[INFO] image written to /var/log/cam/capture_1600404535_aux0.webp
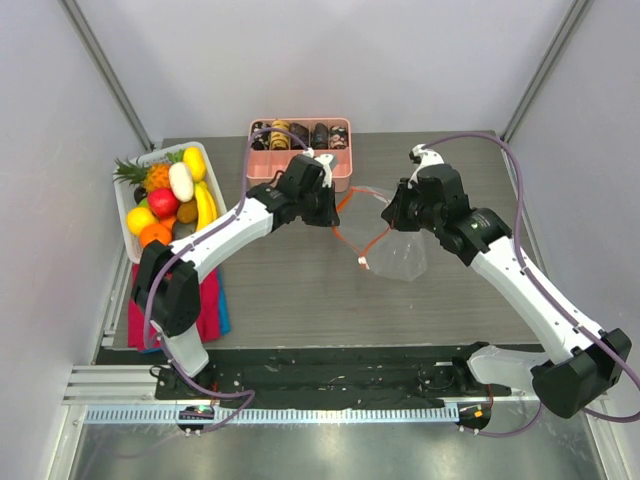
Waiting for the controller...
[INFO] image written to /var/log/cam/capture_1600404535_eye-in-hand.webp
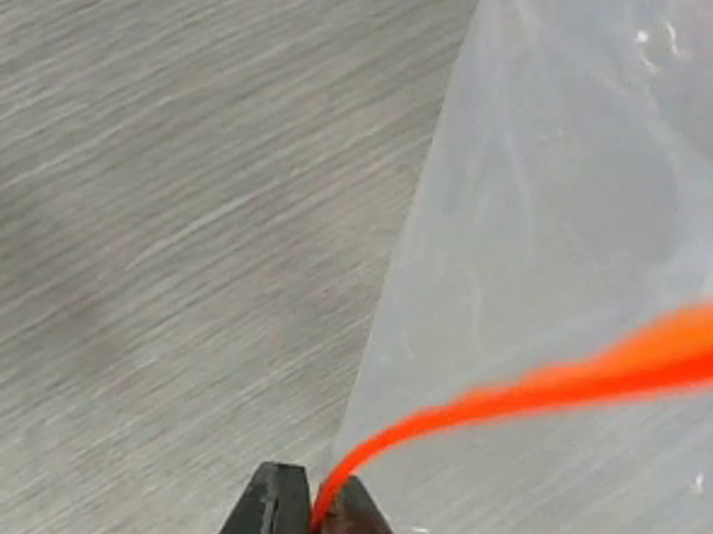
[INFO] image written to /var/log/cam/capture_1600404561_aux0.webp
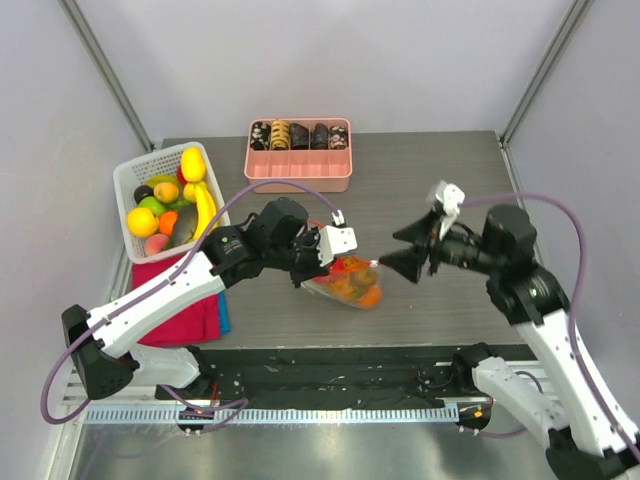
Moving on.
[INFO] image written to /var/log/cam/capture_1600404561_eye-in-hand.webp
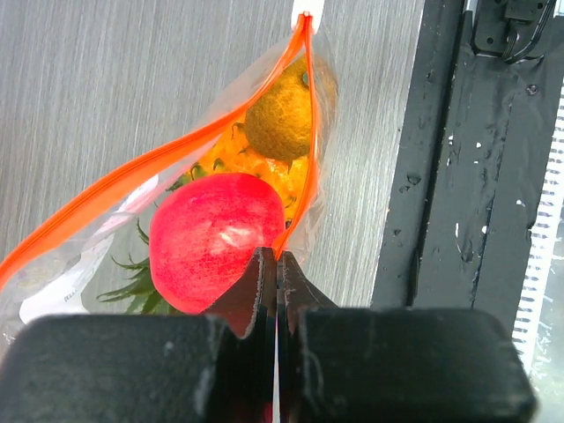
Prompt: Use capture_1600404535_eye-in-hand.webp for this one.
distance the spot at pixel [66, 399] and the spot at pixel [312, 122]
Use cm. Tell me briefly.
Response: About 11.4 cm, straight-line.

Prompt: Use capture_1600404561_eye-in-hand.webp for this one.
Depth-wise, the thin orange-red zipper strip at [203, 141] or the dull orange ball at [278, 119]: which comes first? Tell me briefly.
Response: Looks like the thin orange-red zipper strip.

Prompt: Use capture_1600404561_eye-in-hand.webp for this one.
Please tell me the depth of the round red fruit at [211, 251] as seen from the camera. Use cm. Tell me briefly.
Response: I'd estimate 15.3 cm.

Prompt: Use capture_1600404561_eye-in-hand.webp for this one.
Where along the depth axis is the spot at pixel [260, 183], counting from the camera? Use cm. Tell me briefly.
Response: Close to 17.2 cm.

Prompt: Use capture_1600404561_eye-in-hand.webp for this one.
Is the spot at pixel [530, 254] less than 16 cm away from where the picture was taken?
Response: No.

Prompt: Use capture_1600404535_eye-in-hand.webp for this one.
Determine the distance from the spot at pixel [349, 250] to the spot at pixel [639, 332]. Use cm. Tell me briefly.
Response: They're about 12.5 cm apart.

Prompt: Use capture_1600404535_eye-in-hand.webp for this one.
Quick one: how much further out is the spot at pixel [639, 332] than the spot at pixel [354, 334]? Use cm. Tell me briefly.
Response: Roughly 4.9 cm.

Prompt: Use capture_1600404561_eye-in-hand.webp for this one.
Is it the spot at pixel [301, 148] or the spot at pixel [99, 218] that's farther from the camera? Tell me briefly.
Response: The spot at pixel [301, 148], I'd say.

